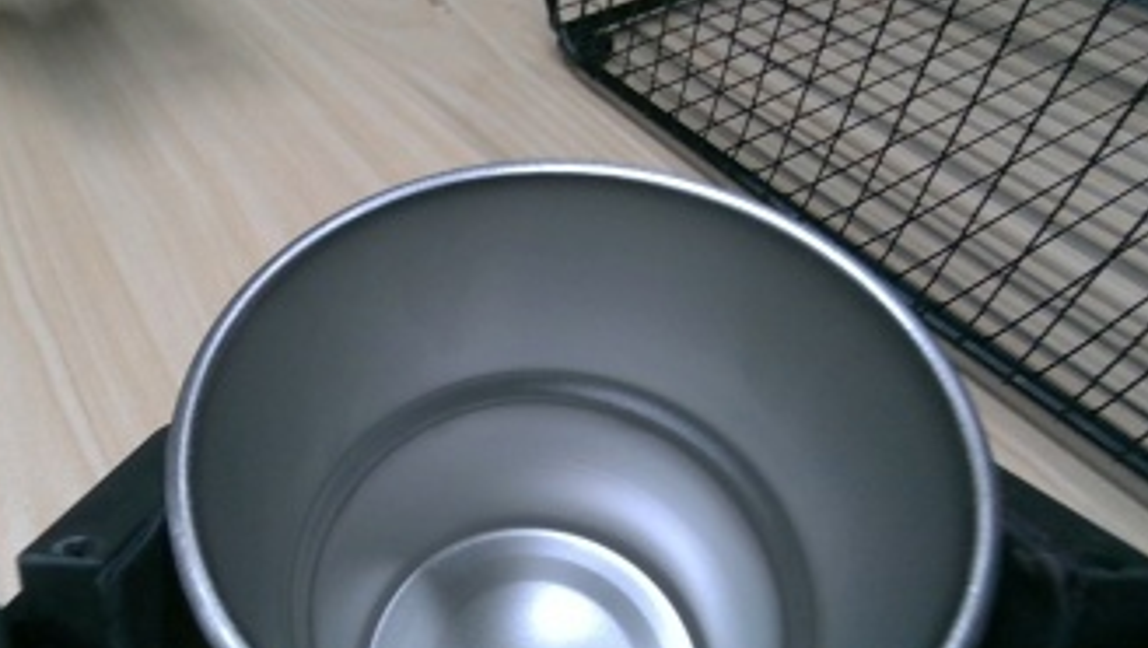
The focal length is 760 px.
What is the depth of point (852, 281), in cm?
7.6
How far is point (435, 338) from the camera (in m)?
0.10
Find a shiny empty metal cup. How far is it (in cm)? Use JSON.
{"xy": [568, 408], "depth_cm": 10.9}
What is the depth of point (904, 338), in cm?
7.2
